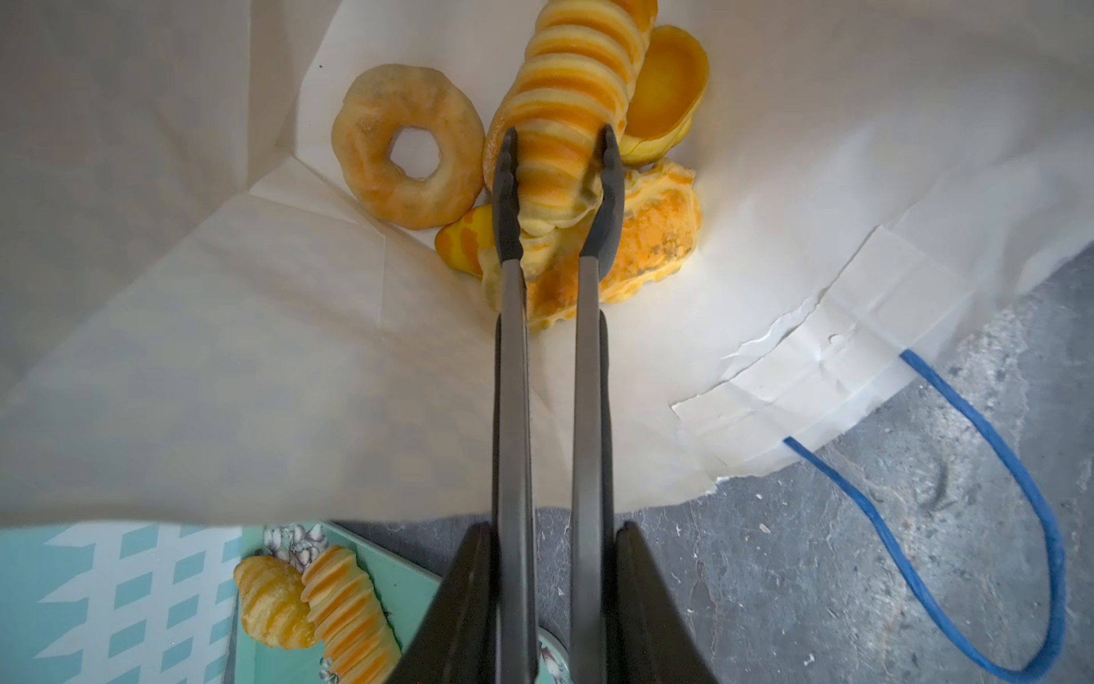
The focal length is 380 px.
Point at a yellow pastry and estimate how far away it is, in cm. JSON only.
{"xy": [268, 580], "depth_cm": 42.7}
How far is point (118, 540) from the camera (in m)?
0.43
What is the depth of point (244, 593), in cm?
42.5
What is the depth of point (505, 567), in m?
0.07
